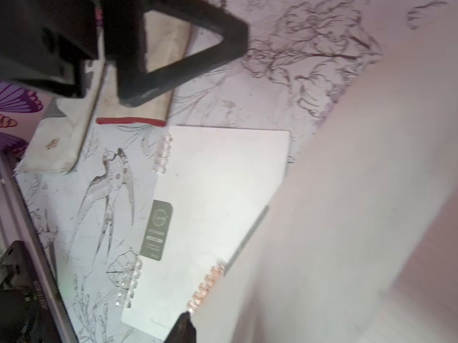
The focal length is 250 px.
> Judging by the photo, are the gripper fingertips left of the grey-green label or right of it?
right
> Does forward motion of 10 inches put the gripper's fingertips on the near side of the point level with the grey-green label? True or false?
false
